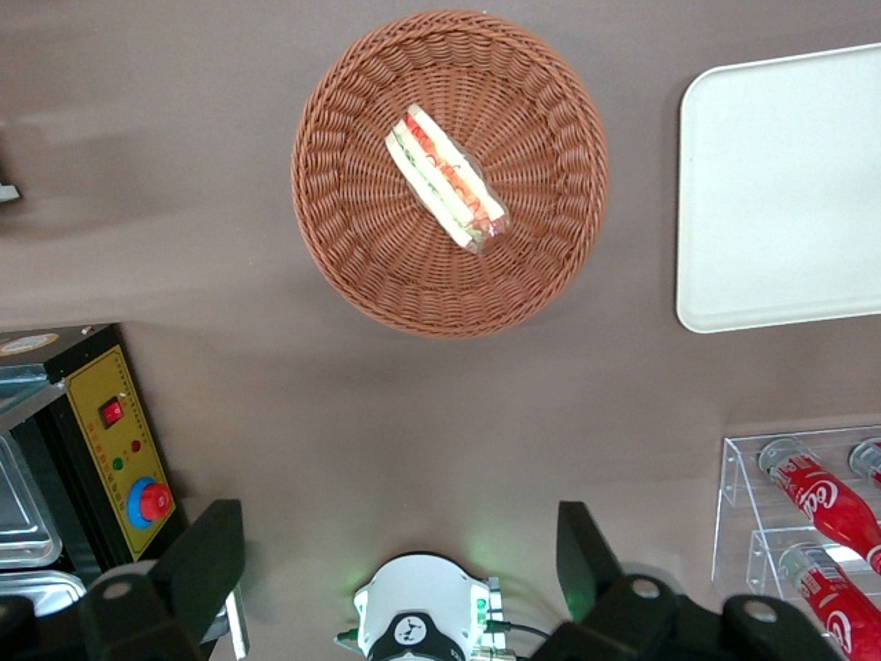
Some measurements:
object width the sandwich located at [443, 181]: 5.1 cm
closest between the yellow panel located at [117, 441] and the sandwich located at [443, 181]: the sandwich
